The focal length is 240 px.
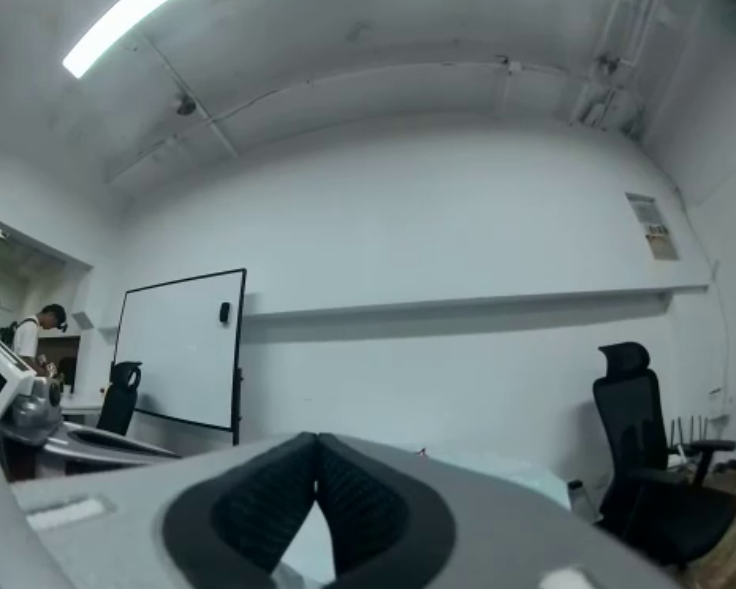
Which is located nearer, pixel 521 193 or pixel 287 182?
pixel 521 193

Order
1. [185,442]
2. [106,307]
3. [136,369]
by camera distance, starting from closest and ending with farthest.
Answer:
[136,369] < [185,442] < [106,307]

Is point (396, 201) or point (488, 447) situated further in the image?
point (396, 201)

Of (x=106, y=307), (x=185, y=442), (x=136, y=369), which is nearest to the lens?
(x=136, y=369)

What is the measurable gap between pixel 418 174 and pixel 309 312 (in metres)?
1.174

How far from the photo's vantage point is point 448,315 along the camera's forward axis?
1.397 m

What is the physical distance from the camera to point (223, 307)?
115.8cm

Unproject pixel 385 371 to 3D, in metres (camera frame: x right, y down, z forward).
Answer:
(0.105, 0.428, 1.314)

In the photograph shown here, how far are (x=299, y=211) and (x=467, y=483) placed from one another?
170.6 cm

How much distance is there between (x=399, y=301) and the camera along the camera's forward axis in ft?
4.209

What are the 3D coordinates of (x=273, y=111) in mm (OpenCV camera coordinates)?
(-721, -1560, 1653)

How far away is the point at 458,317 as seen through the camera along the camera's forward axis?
1389 millimetres

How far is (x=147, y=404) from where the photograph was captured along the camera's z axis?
1.011 m

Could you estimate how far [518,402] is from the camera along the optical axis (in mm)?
1195

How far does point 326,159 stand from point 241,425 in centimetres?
201.7

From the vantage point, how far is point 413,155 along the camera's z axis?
5.425 ft

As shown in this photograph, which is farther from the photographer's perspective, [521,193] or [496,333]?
[521,193]

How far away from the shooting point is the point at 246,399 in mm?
1299

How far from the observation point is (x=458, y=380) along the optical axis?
1268 millimetres

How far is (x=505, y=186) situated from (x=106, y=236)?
378.0cm

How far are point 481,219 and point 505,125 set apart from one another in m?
1.098

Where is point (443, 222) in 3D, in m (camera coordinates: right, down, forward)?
(0.461, -0.431, 1.433)

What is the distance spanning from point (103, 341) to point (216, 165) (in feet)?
7.176
